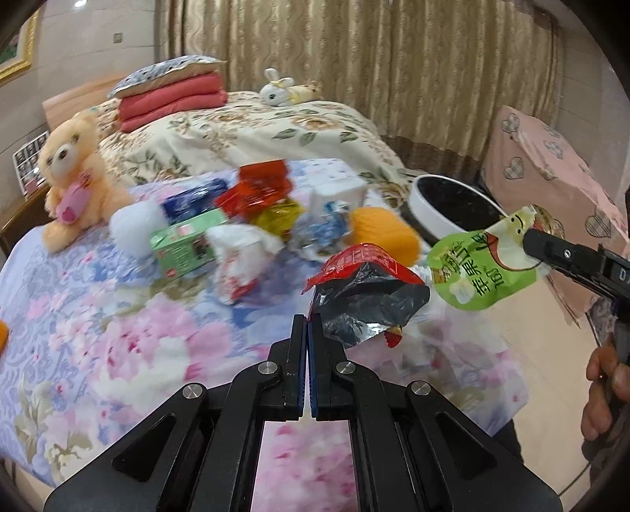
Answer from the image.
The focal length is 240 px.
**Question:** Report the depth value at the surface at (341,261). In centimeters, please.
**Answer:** approximately 12.6 centimeters

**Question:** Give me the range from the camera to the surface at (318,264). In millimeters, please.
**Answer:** approximately 257 millimeters

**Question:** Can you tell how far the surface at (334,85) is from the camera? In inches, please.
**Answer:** approximately 57.5 inches

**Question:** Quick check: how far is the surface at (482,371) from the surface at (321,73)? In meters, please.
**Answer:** approximately 1.870 meters

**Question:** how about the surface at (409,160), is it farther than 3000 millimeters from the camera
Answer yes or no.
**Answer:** no

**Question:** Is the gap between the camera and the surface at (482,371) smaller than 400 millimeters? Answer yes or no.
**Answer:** yes

